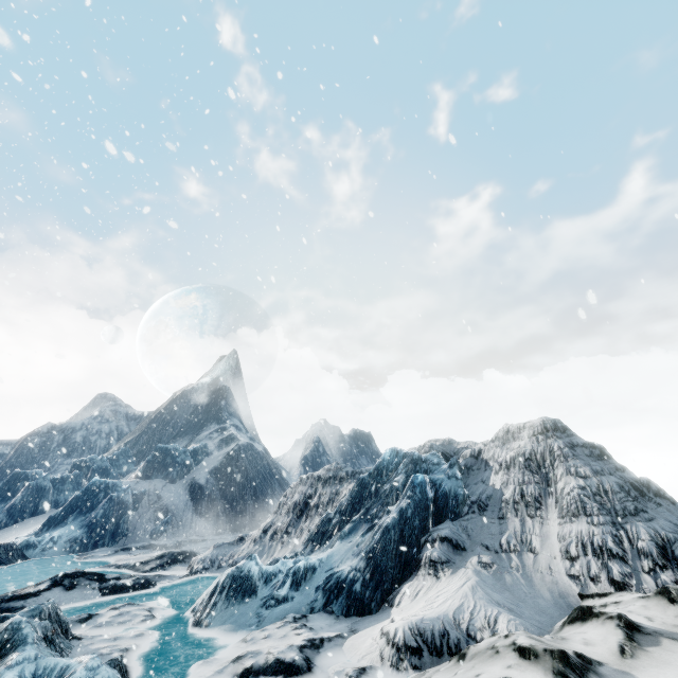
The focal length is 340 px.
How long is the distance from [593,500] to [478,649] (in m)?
6.57

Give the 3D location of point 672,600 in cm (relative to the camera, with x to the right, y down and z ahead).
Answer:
(595, 466, 605)

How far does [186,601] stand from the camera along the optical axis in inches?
503

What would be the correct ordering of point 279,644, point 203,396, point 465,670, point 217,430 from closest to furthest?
point 465,670
point 279,644
point 217,430
point 203,396

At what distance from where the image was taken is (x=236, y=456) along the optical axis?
141 feet

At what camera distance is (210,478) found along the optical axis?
4022 cm

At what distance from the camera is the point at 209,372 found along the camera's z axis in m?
73.6

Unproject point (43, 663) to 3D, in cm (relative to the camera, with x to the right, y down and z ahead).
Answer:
(-505, 556, 580)

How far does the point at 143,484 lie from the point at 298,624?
3737 cm

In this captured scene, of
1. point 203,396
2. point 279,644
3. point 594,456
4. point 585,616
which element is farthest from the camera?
point 203,396

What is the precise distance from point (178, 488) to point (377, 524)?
33713 millimetres

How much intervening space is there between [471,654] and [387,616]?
396 cm

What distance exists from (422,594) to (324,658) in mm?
3119

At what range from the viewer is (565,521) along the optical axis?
9.59 m

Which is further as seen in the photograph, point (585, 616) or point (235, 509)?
point (235, 509)

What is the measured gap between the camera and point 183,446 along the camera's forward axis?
5141cm

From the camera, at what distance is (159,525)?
32.6m

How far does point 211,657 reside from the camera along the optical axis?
25.8ft

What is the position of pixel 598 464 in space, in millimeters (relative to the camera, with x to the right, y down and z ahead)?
(8333, 4039, 10906)

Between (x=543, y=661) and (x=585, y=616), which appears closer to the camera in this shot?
(x=543, y=661)

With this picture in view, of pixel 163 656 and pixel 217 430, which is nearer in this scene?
pixel 163 656

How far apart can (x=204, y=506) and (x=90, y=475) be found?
20.8 m

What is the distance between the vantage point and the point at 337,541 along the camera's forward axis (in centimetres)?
1257
